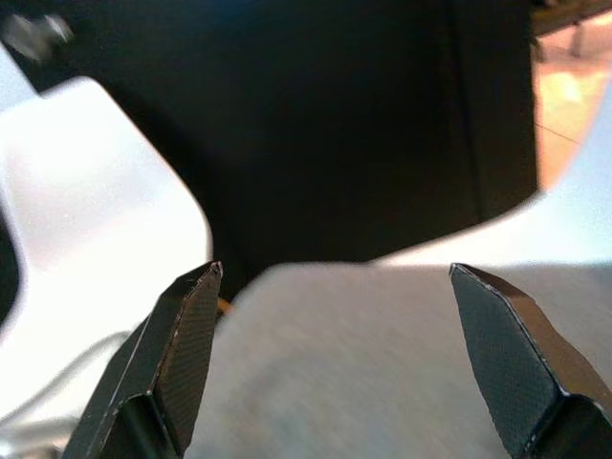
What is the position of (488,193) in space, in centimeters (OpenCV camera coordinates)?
(43.1, -7.4, 91.6)

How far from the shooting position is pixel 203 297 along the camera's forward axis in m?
0.10

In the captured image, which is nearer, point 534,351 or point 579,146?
point 534,351

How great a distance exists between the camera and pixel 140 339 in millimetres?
77

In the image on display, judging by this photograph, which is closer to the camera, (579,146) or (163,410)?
(163,410)

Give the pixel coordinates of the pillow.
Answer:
(382, 374)

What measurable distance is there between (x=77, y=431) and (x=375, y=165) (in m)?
0.84

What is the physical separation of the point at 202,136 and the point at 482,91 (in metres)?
0.61

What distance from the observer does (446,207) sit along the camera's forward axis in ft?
3.02

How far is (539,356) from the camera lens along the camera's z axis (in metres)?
0.07

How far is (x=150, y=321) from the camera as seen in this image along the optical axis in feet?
0.27

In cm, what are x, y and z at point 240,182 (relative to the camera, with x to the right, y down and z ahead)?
(-14.5, -9.4, 85.4)

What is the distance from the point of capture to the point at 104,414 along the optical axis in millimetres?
65

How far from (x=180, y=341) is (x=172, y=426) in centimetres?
1.5

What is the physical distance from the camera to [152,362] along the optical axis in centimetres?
7.2

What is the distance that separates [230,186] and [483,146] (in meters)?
0.57

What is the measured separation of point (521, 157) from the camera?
0.89 metres

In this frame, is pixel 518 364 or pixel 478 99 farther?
pixel 478 99
